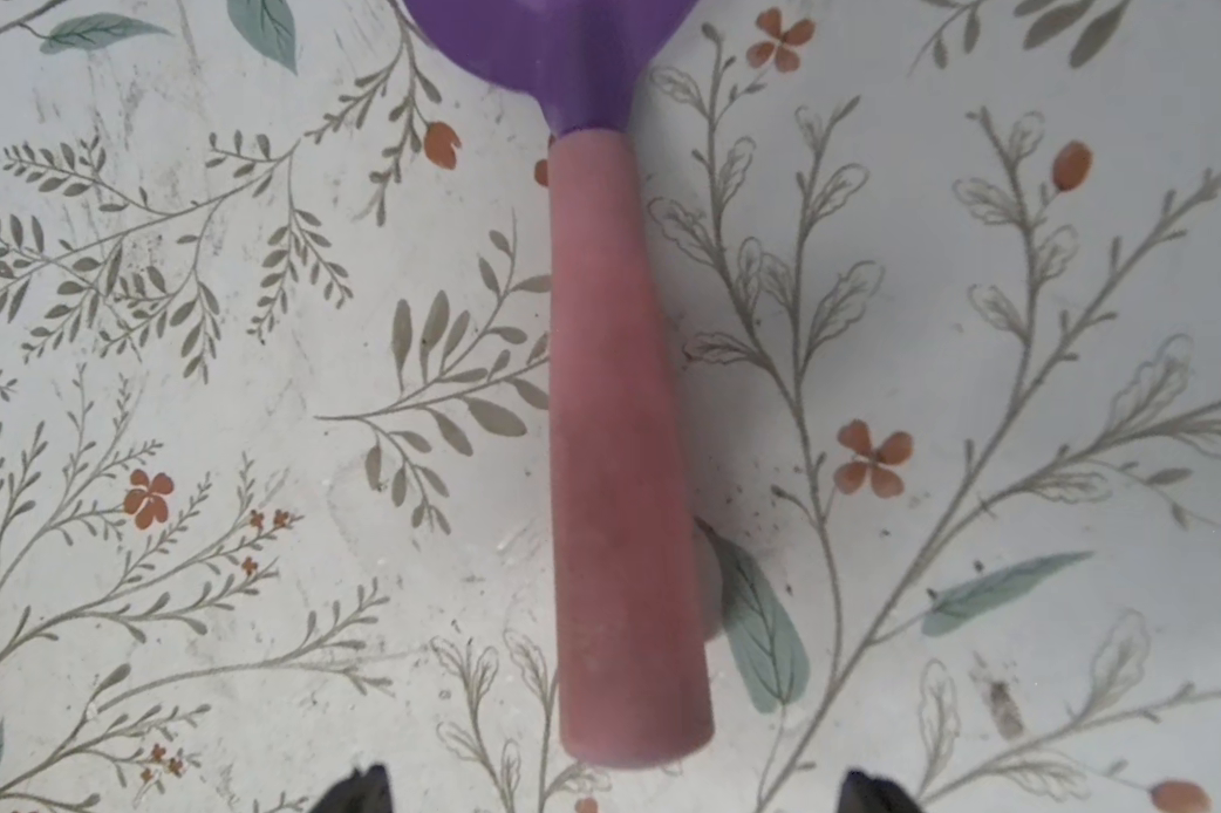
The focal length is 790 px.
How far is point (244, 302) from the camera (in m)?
0.19
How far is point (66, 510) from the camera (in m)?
0.20
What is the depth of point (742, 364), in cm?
15.1
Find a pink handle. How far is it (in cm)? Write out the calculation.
Location: (628, 613)
Endpoints: (550, 451), (679, 445)
Apparent size = √((679 − 550)² + (451 − 445)²) = 129 px
Actual size ≈ 2.2 cm
Distance = focal length × actual size ÷ apparent size = 790 × 2.2 ÷ 129 = 13.5 cm
